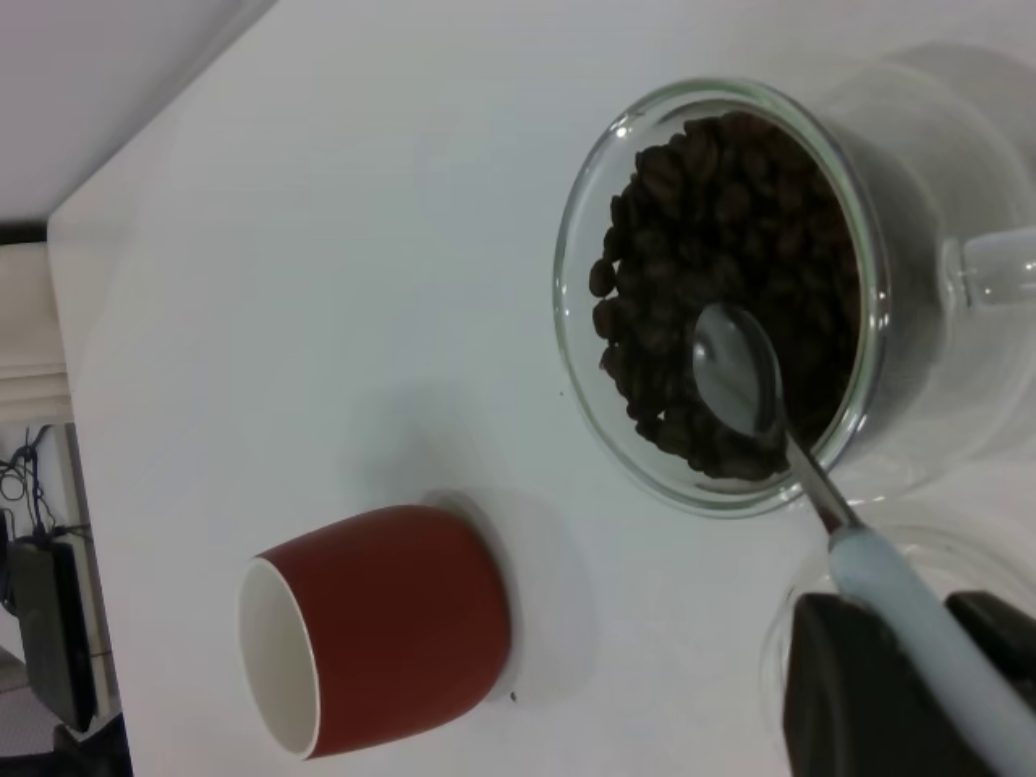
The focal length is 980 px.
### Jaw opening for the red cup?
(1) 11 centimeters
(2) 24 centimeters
1

